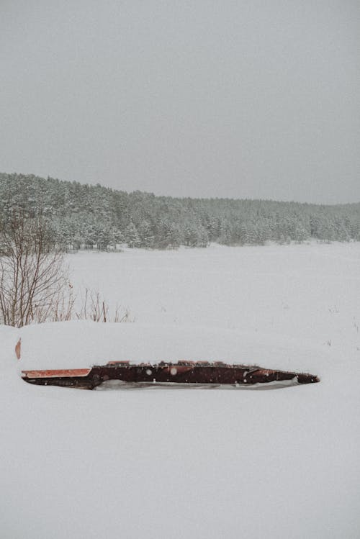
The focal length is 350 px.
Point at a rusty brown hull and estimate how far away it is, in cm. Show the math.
Pixel: (167, 374)
Endpoints: (22, 376), (316, 376)
Size in pixels = 316 − 22 = 294 px
Actual size ≈ 410.0 cm
Distance = focal length × actual size / size in pixels = 350 × 410.0 / 294 = 488.1 cm
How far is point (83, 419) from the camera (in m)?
4.238
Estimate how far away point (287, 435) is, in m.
4.127
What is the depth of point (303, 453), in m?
3.889
